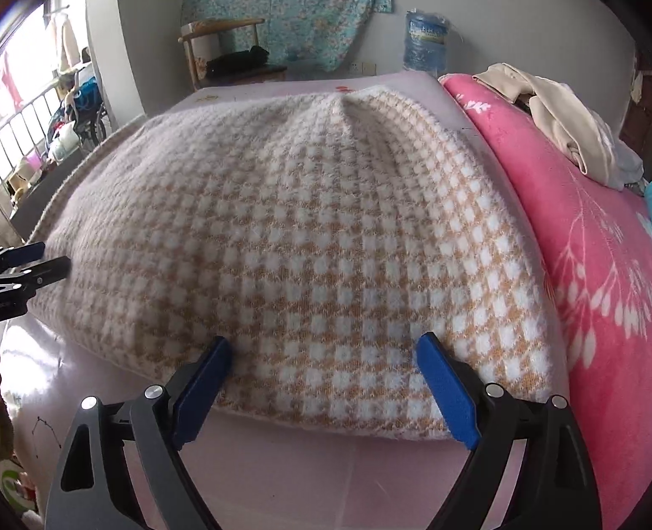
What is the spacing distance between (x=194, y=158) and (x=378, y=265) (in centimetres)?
13.7

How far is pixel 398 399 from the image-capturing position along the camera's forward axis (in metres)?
0.092

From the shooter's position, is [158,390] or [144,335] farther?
[144,335]

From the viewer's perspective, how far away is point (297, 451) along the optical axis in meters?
0.098

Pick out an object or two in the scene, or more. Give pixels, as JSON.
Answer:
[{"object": "pink floral blanket", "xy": [587, 254]}]

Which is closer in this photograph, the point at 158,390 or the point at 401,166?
the point at 158,390

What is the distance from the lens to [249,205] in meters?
0.132

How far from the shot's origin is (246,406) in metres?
0.095

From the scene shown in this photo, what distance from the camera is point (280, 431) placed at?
0.104 m

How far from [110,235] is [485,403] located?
204mm

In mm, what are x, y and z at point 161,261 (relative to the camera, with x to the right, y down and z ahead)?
(-83, -2, 112)

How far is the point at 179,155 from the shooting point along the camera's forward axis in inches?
6.00

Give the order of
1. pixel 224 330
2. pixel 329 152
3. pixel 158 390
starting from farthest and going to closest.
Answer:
pixel 329 152, pixel 224 330, pixel 158 390

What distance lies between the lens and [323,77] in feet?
4.397

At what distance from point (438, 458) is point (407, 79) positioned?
1.773ft

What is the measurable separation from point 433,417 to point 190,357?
0.353 ft

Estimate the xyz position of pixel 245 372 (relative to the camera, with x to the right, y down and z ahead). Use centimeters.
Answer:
(-3.5, 4.6, 10.2)

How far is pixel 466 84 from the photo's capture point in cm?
34.9
